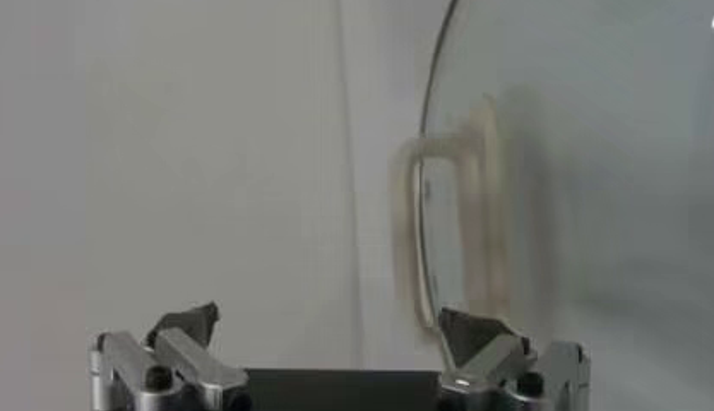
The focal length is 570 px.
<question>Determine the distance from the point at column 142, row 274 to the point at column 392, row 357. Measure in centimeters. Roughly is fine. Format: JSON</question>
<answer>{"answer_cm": 26}</answer>
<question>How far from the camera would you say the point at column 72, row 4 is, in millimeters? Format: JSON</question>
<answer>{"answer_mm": 552}</answer>
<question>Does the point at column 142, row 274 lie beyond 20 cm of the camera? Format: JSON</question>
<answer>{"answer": true}</answer>
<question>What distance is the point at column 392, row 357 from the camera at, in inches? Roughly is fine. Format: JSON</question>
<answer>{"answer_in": 22}</answer>
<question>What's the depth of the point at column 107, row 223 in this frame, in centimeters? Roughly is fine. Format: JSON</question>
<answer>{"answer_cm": 55}</answer>
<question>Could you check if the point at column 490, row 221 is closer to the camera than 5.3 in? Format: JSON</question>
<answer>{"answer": false}</answer>
